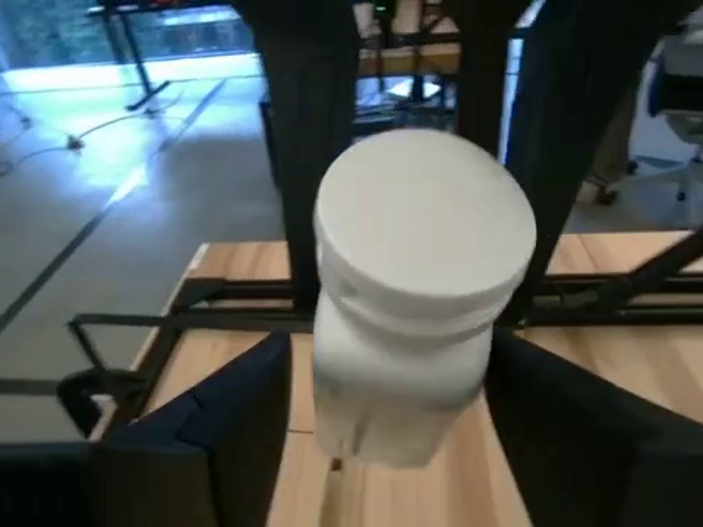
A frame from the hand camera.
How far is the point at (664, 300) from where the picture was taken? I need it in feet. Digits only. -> 1.8
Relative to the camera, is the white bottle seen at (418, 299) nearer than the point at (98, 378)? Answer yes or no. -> Yes.
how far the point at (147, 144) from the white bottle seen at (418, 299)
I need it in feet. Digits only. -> 12.4
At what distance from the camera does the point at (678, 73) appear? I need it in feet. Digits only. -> 5.8
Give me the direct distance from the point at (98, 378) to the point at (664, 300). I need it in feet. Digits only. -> 2.1
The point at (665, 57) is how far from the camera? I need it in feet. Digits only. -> 5.9
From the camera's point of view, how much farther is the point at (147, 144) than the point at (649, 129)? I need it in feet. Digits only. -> 2.8
